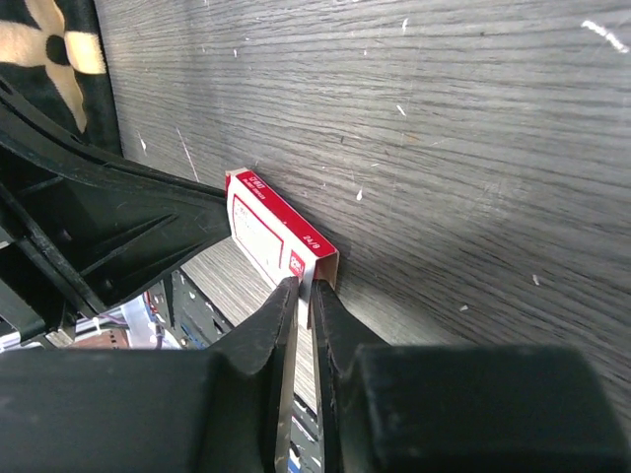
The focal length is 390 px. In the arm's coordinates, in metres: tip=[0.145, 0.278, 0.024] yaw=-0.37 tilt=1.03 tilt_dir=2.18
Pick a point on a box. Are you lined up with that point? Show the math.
Box: pixel (279, 241)
Where the gripper would land if lowered vertically: (304, 287)
Offset right in the image ~ -0.016 m
Offset up in the image ~ 0.014 m
Image right, in the arm's axes = (cos(yaw), sin(yaw)) = (cos(-0.37), sin(-0.37)) = (0.932, -0.362)
Image up, in the arm's axes = (-sin(yaw), cos(yaw)) = (0.362, 0.932)
Move = offset right * image right + offset up * image up = -0.016 * (0.932, -0.362) + 0.014 * (0.362, 0.932) = (-0.010, 0.019) m
New position = tip + move = (0.145, 0.278) + (-0.010, 0.019) = (0.135, 0.297) m
Distance to move = sqrt((-0.010)**2 + 0.019**2) = 0.021 m
Lined up (within 0.02 m)? 0.021 >= 0.02, so no
